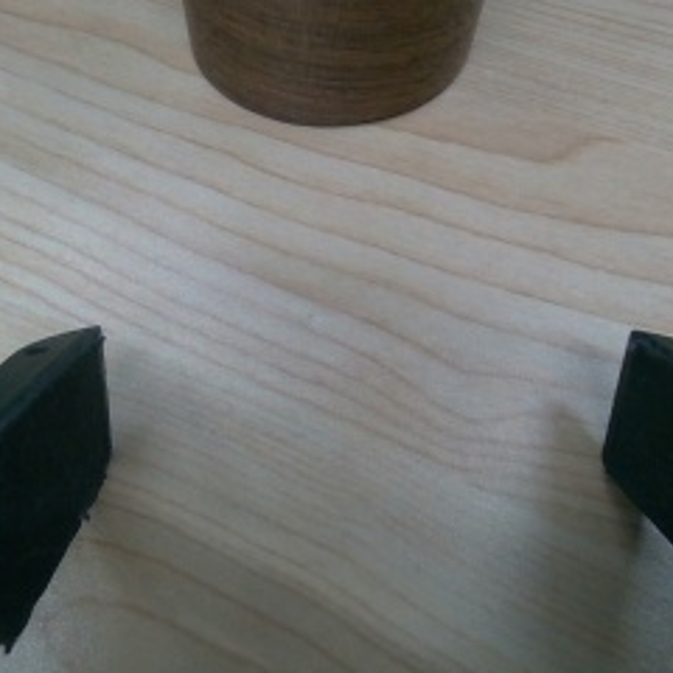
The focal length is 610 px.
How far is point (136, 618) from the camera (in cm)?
9.1
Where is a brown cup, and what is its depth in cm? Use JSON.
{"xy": [321, 63], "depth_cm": 12.1}
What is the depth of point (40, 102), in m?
0.141
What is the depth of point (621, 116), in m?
0.138
